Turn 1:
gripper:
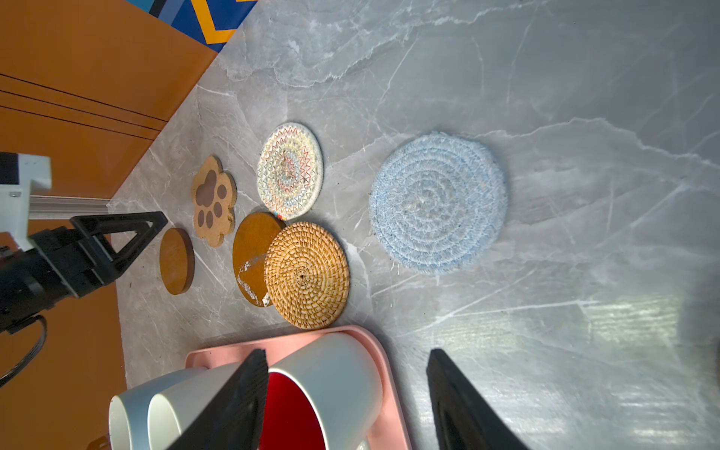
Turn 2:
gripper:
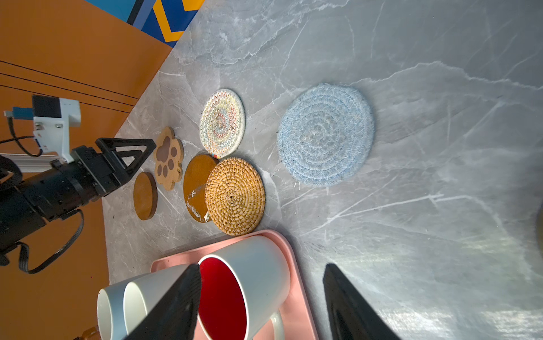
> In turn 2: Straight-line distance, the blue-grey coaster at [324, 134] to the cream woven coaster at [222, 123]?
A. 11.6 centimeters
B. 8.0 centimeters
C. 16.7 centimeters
C. 16.7 centimeters
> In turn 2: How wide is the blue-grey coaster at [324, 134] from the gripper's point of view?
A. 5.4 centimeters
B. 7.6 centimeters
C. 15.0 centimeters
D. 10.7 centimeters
D. 10.7 centimeters
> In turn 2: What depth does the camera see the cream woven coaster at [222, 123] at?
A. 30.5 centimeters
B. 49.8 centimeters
A. 30.5 centimeters
